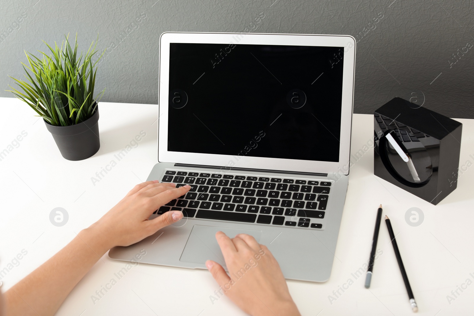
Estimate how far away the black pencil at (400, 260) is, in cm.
60.7
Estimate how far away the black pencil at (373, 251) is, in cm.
64.4
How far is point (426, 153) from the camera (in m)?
0.743
